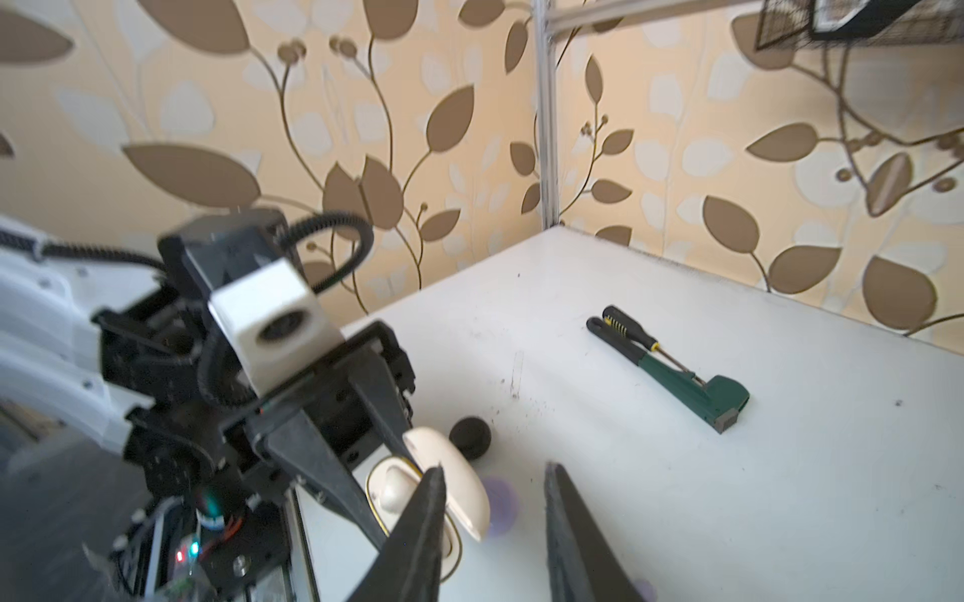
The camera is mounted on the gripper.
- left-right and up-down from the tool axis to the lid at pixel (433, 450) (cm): left by 2.8, down by 4.5
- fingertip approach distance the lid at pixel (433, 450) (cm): 4.9
